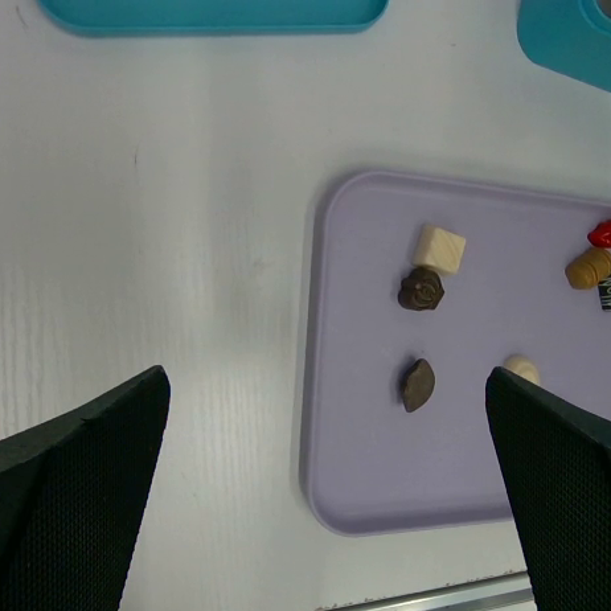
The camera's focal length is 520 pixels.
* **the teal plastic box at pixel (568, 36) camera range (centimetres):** 30
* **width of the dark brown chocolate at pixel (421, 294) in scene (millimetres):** 25
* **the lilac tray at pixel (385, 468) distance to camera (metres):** 0.33
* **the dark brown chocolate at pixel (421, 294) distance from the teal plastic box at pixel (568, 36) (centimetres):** 18
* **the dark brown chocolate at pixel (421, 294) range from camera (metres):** 0.31
